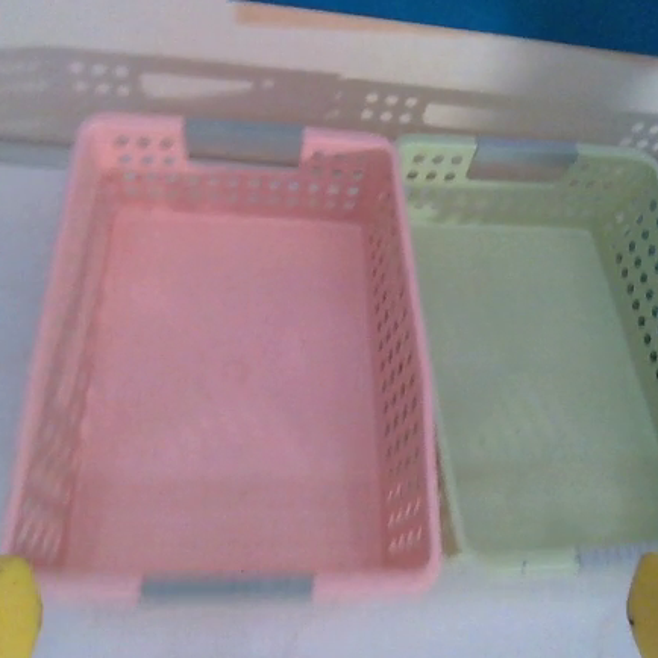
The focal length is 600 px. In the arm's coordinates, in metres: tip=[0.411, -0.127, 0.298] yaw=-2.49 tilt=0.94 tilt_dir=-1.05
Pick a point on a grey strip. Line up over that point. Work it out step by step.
Grey strip: pixel (287, 587)
Spot straight below the gripper: (249, 646)
Error right in the picture ~ 0.013 m
Error up in the picture ~ 0.023 m
Picture right, in the arm's axes = (cos(yaw), sin(yaw)) = (cos(-2.49), sin(-2.49)) = (-0.795, -0.606)
Picture up, in the arm's axes = (-sin(yaw), cos(yaw)) = (0.606, -0.795)
Move = error right * picture right + error up * picture up = 0.013 * (-0.795, -0.606) + 0.023 * (0.606, -0.795) = (0.004, -0.026) m
Goal = tip + move = (0.411, -0.127) + (0.004, -0.026) = (0.415, -0.153) m
Distance to move = sqrt(0.004**2 + (-0.026)**2) = 0.026 m
Lined up before moving (within 0.02 m)? 0.026 >= 0.02, so no
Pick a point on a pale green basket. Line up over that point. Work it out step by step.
Pale green basket: pixel (601, 431)
Spot straight below the gripper: (249, 646)
Error right in the picture ~ 0.246 m
Error up in the picture ~ 0.141 m
Picture right, in the arm's axes = (cos(yaw), sin(yaw)) = (cos(-2.49), sin(-2.49)) = (-0.795, -0.606)
Picture up, in the arm's axes = (-sin(yaw), cos(yaw)) = (0.606, -0.795)
Move = error right * picture right + error up * picture up = 0.246 * (-0.795, -0.606) + 0.141 * (0.606, -0.795) = (-0.110, -0.261) m
Goal = tip + move = (0.411, -0.127) + (-0.110, -0.261) = (0.301, -0.388) m
Distance to move = sqrt((-0.110)**2 + (-0.261)**2) = 0.283 m
Lined up before moving (within 0.02 m)? 0.283 >= 0.02, so no
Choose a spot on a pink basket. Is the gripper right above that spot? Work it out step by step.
Pink basket: pixel (226, 438)
Spot straight below the gripper: (249, 646)
Error right in the picture ~ -0.021 m
Error up in the picture ~ 0.122 m
Picture right, in the arm's axes = (cos(yaw), sin(yaw)) = (cos(-2.49), sin(-2.49)) = (-0.795, -0.606)
Picture up, in the arm's axes = (-sin(yaw), cos(yaw)) = (0.606, -0.795)
Move = error right * picture right + error up * picture up = -0.021 * (-0.795, -0.606) + 0.122 * (0.606, -0.795) = (0.091, -0.084) m
Goal = tip + move = (0.411, -0.127) + (0.091, -0.084) = (0.502, -0.211) m
Distance to move = sqrt(0.091**2 + (-0.084)**2) = 0.124 m
Lined up (within 0.02 m)? 0.124 >= 0.02, so no
